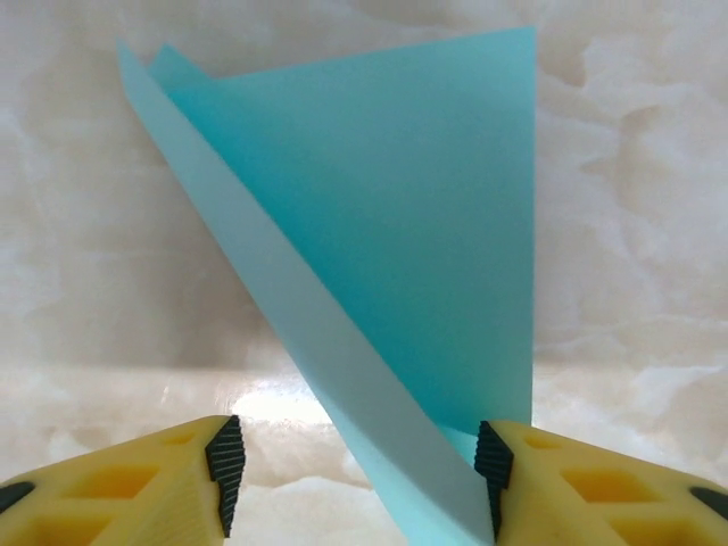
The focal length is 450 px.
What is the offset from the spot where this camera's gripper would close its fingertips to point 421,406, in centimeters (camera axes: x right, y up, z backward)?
(1.5, 0.3, -1.4)

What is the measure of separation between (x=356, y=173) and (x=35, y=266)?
7.8cm

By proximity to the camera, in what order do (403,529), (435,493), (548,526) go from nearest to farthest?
(548,526)
(435,493)
(403,529)

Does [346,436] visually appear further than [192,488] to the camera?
Yes

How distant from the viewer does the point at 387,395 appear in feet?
0.334

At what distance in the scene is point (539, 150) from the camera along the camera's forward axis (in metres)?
0.098

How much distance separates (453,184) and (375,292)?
0.029 metres

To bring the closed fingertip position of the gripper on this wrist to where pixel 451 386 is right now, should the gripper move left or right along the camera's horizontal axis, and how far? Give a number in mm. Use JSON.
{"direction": "right", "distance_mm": 22}

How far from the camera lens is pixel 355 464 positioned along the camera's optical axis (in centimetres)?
11.9

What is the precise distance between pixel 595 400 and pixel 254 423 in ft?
0.291

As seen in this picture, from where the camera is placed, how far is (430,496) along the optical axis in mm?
95

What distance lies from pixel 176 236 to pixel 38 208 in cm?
3.1

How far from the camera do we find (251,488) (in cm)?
12.0

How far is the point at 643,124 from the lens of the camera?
9.8 centimetres

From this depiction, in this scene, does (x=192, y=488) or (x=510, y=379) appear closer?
(x=192, y=488)

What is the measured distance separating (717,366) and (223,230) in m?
0.127

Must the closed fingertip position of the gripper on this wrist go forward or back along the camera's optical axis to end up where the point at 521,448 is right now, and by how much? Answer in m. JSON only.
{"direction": "back", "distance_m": 0.018}

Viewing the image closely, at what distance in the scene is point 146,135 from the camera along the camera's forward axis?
0.096 meters

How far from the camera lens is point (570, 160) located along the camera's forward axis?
0.326ft

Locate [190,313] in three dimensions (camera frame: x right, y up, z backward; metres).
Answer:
(-0.040, -0.009, -0.107)

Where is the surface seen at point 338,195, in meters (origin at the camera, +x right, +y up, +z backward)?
(-0.004, 0.018, -0.098)

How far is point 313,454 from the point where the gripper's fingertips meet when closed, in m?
0.030

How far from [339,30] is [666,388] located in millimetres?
118

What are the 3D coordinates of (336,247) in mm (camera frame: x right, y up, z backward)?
(-5, 7, -101)

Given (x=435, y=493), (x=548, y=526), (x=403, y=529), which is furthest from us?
(x=403, y=529)

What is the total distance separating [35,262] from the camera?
0.338 feet
